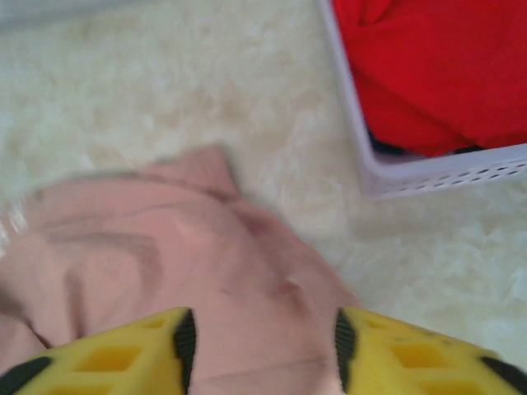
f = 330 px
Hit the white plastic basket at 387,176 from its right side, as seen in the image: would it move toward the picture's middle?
yes
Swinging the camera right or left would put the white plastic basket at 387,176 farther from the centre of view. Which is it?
left
